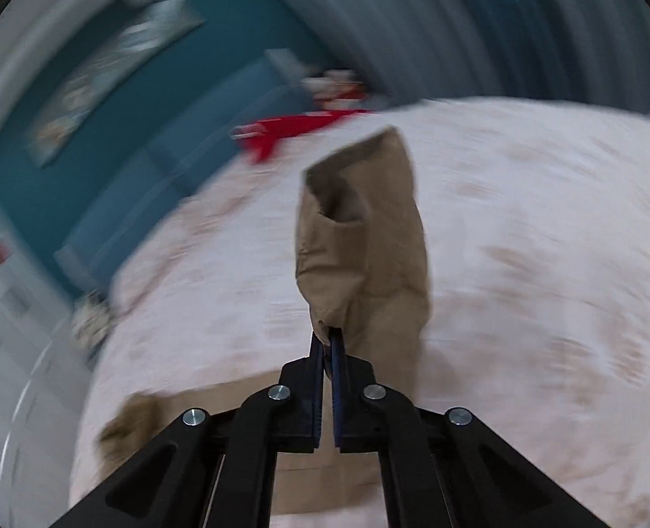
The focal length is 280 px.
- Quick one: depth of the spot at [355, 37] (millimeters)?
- Its depth is about 1225 millimeters.
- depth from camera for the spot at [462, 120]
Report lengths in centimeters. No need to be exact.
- I'd say 54 centimeters.
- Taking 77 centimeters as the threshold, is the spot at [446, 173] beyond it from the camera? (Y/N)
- N
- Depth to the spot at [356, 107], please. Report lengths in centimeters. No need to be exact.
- Roughly 143 centimeters.
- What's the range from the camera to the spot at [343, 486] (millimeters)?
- It's about 172 millimeters away.
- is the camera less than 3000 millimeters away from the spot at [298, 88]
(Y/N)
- Y
